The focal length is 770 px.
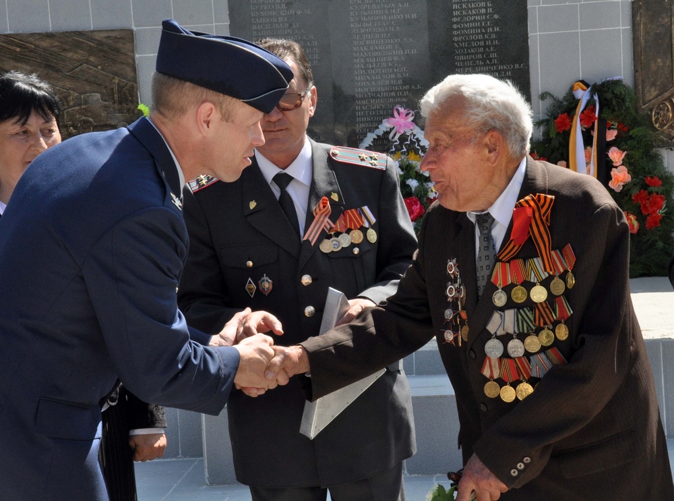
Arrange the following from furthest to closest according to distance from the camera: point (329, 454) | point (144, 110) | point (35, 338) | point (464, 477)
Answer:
point (144, 110), point (329, 454), point (464, 477), point (35, 338)

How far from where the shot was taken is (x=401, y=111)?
643 cm

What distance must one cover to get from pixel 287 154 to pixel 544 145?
423 centimetres

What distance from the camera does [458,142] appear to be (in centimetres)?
223

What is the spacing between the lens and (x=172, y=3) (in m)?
6.55

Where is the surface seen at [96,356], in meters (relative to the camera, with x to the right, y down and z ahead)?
(-0.59, 0.26, 1.86)

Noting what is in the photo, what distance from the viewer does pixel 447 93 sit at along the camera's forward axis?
7.33 ft

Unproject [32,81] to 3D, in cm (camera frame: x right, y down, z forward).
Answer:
(-118, -65, 296)

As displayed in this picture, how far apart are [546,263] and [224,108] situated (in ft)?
3.16

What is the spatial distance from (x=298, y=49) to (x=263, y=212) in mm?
609

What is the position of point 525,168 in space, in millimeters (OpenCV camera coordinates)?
(552, -241, 2246)

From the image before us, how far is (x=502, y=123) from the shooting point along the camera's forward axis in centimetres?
219

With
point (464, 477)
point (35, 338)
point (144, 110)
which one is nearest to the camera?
point (35, 338)

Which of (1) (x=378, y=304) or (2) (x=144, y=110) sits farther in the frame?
(2) (x=144, y=110)

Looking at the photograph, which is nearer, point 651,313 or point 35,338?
point 35,338

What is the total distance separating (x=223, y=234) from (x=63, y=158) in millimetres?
850

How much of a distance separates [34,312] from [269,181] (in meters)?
1.10

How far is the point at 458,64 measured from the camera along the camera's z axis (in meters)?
6.45

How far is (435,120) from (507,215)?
0.35 metres

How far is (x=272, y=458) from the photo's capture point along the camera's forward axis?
2.58 meters

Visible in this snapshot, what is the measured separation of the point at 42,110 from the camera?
2.96 metres

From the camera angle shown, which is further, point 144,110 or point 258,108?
point 144,110

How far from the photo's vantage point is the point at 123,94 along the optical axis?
255 inches
